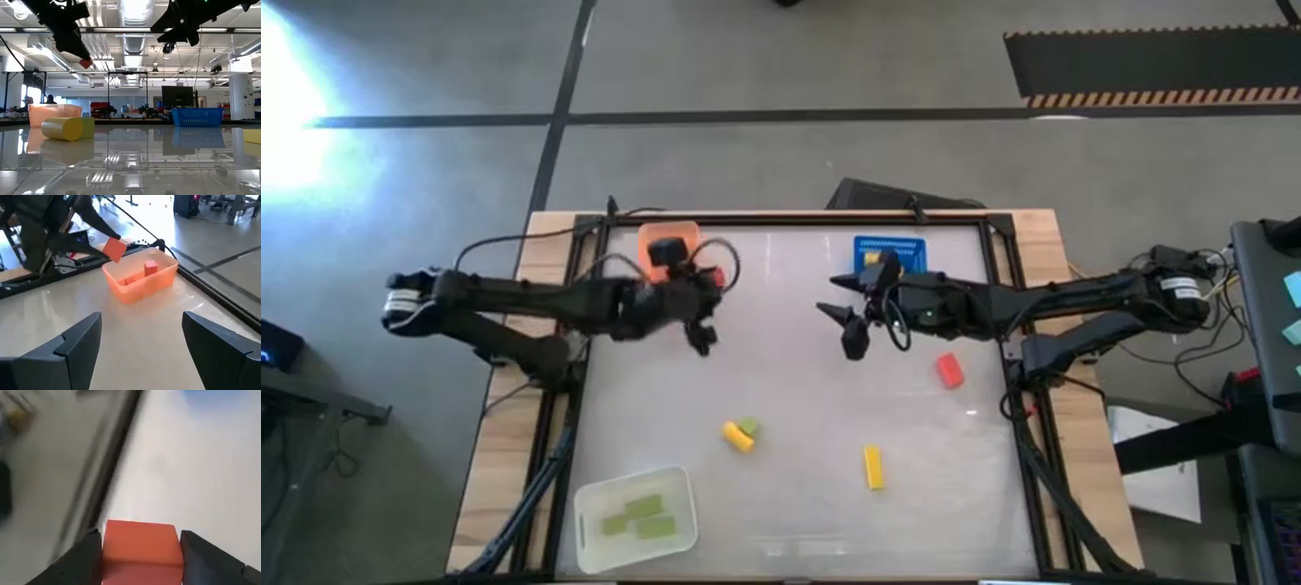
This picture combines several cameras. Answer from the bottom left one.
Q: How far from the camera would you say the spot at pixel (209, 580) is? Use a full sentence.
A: In camera coordinates, the spot at pixel (209, 580) has a depth of 77 mm.
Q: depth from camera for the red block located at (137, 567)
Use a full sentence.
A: Looking through the camera, the red block located at (137, 567) is about 98 mm away.
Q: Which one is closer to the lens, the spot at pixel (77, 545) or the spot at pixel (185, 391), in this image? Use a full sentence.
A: Depth-wise, of the spot at pixel (77, 545) and the spot at pixel (185, 391), the nearer is the spot at pixel (77, 545).
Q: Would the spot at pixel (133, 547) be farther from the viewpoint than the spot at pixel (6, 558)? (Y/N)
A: N
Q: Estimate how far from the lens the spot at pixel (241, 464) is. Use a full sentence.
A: The scene depth at the spot at pixel (241, 464) is 318 mm.
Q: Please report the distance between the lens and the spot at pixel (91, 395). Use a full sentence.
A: Seen from the camera, the spot at pixel (91, 395) lies at a depth of 2187 mm.
